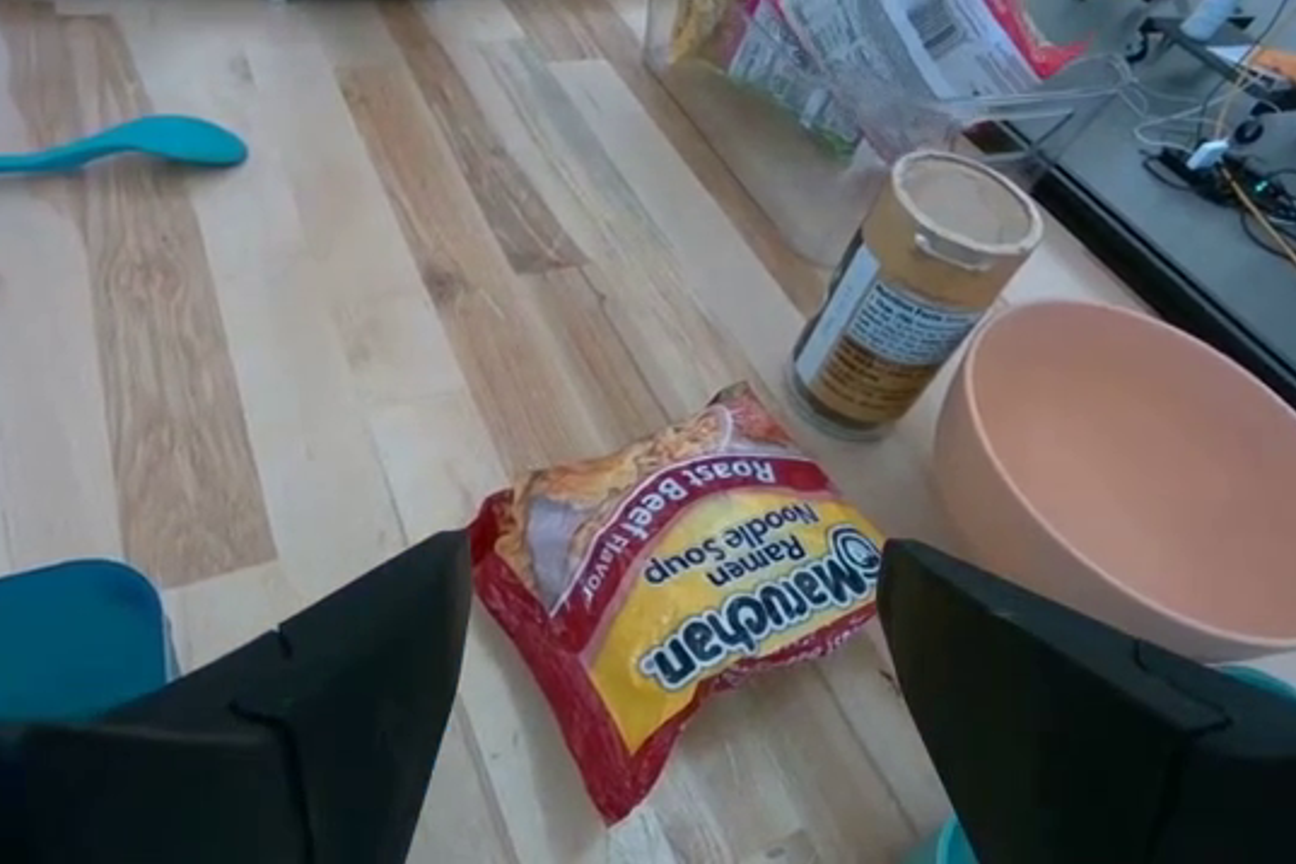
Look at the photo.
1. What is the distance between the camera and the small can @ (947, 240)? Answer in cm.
26.5 cm
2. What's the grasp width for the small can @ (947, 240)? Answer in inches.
2.1 in
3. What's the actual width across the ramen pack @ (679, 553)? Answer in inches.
4.7 in
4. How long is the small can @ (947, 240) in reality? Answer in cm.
12.0 cm
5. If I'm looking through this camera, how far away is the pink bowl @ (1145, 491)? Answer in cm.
33.2 cm
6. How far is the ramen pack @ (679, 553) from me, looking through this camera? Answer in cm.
23.7 cm
